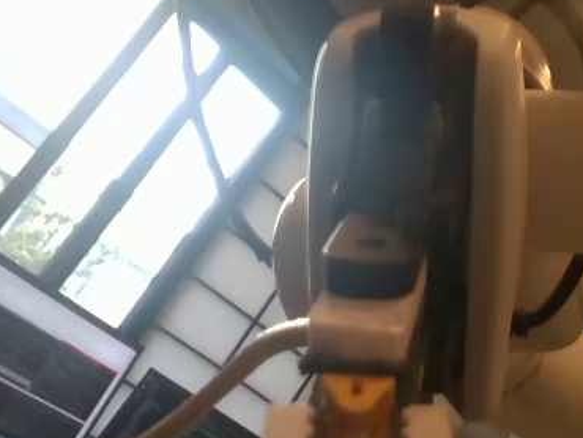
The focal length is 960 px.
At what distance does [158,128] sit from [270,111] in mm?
330

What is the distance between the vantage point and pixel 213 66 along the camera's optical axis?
102.43 inches

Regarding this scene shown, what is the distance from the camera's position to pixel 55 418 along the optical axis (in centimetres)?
225.7

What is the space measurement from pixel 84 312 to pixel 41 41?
0.721 m

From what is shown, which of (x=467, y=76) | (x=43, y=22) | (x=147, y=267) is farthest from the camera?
(x=147, y=267)

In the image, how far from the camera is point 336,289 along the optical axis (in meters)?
0.137

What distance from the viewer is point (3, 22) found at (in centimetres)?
244.9

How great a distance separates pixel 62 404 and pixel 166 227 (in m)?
0.588

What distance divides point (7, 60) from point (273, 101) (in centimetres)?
69.7

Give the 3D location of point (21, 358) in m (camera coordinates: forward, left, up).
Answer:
(2.166, 0.583, -0.302)

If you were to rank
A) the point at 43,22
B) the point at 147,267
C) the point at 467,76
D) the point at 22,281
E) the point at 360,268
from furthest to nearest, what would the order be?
the point at 147,267 > the point at 43,22 > the point at 22,281 > the point at 467,76 > the point at 360,268

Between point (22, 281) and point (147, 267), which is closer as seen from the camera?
point (22, 281)

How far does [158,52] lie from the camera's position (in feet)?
8.441

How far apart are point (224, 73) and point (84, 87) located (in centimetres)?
37.1

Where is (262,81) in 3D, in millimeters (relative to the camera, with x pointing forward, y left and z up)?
(2679, 80, 383)

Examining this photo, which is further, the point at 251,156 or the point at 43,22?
the point at 251,156

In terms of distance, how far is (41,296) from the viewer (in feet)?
7.080

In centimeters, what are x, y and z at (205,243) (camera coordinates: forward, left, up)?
(271.4, 23.8, -6.8)

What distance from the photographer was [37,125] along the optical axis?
251.5cm

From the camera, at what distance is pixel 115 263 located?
2.611 meters

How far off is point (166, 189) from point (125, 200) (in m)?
0.119

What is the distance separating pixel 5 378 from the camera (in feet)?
7.072

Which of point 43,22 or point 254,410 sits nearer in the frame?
point 43,22
